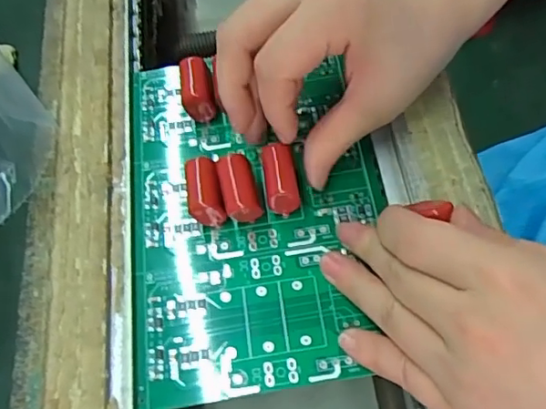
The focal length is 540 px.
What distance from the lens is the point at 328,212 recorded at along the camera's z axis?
0.27 meters

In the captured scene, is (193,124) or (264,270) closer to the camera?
(264,270)

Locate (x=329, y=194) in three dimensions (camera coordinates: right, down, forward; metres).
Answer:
(0.028, -0.005, 0.272)

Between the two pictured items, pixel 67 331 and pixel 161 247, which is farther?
pixel 161 247

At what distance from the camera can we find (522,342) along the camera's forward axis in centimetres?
17.4

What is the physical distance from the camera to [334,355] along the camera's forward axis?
0.775 feet

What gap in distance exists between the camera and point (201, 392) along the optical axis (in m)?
0.23

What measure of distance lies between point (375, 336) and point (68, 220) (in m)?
0.15

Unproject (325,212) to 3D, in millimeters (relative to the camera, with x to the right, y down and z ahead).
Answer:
(26, 4, 267)

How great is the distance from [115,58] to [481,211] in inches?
8.60

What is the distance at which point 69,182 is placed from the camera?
0.28 metres

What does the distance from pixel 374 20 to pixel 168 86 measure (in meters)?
0.14

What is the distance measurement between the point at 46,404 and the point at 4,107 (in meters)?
0.16

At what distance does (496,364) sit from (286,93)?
133 millimetres

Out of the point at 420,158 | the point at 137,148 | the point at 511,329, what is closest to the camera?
the point at 511,329

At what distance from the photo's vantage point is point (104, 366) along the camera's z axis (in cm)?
23.4

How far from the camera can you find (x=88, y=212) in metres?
0.27

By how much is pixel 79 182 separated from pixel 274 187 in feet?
0.33

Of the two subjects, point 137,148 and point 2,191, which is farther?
point 137,148

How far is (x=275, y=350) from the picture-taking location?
24.0 centimetres

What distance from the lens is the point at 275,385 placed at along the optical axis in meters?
0.23

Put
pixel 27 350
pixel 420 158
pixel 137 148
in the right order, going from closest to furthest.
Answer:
pixel 27 350 < pixel 420 158 < pixel 137 148

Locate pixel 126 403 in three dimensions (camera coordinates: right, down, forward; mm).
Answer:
(-62, 83, 232)
